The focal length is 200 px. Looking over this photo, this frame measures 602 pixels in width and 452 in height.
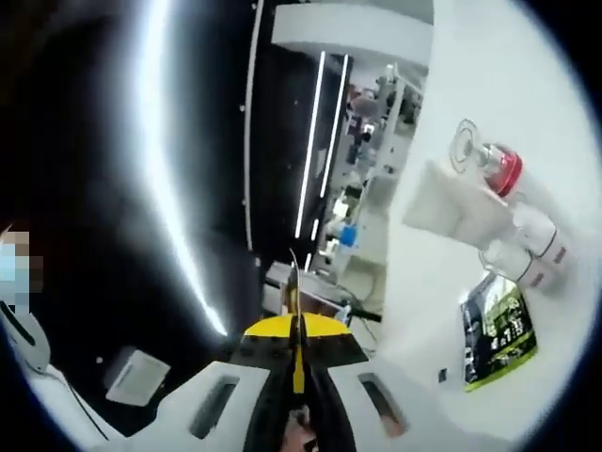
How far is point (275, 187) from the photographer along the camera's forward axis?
412.2 centimetres

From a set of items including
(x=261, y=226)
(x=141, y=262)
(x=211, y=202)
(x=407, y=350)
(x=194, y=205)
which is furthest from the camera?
(x=261, y=226)

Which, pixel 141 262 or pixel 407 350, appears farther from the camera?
pixel 141 262

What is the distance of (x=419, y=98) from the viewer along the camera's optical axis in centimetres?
217.5

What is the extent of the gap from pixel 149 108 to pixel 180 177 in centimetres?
92.6

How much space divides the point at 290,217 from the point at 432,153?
4378 mm

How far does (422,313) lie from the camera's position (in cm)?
34.7

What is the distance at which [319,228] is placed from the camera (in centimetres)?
546.3

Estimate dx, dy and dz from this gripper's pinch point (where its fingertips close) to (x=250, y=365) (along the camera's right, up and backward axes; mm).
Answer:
(-28, 5, 69)

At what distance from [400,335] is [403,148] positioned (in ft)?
7.12

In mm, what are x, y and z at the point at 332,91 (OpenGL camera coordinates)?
(890, 3491, -4230)

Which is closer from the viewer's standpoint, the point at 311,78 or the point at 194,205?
the point at 194,205

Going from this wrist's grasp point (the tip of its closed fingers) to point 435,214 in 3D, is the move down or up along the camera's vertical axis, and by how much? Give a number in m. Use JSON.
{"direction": "up", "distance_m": 0.066}

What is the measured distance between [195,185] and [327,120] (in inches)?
149.26

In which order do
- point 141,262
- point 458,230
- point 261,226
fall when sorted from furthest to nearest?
point 261,226
point 141,262
point 458,230

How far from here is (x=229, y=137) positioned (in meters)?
2.49

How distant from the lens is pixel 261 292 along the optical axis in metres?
0.68

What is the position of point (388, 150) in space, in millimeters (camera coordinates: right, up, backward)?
(1073, 910, -2055)

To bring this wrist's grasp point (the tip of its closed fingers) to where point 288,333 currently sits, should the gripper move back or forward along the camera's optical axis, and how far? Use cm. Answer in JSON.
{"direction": "back", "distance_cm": 4.3}

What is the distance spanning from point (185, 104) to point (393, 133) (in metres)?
2.43

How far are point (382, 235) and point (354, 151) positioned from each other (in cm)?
258.8

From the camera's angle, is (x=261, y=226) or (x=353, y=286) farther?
(x=261, y=226)

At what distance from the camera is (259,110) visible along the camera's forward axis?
3.02m

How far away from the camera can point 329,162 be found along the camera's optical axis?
16.653 ft

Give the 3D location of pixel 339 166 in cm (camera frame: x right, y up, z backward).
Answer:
(101.9, 151.4, -471.4)

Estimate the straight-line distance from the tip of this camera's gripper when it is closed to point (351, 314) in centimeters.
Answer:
55.0

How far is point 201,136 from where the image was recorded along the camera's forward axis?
208.6 centimetres
